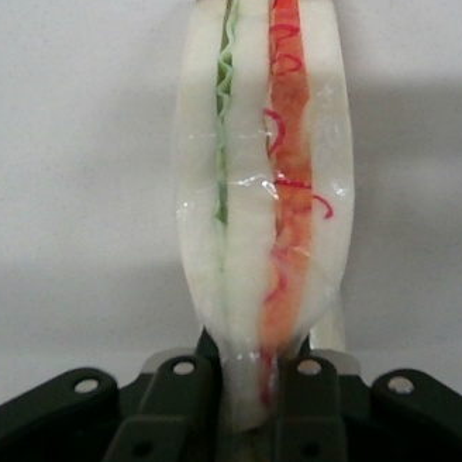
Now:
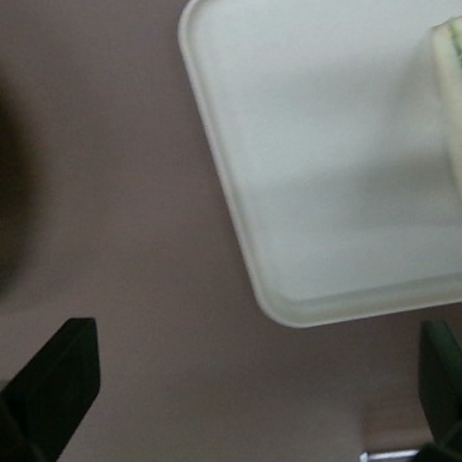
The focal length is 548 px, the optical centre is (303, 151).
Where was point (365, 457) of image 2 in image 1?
out of view
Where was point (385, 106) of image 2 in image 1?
[95, 126]
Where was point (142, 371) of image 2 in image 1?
out of view
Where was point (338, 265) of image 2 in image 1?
out of view
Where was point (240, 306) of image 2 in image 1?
out of view
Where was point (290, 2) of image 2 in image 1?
out of view
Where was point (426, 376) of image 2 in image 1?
on the gripper
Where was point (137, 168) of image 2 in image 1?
out of view
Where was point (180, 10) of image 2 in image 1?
out of view
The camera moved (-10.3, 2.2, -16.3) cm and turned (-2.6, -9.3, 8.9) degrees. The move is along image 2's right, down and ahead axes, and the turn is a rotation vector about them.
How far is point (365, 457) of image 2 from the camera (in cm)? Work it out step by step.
In image 1: out of view, so can't triangulate
Depth ≈ 47.9 cm
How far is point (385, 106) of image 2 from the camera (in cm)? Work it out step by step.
In image 1: (95, 126)
Lens distortion: small
Without the rotation = (95, 126) rotated by (2.6, 9.3, -8.9) degrees = (188, 127)
Shift in x = 188 - 385 = -197 px
Pixels from centre = 188 - 303 = -115 px
Depth = (focal length · move right - pixels from centre · move ahead) / shift = (548 · (-10.3) - (-115) · (-16.3)) / (-197) = (-5644.4 - 1874.5) / (-197) = -7518.9 / (-197) = 38.2 cm
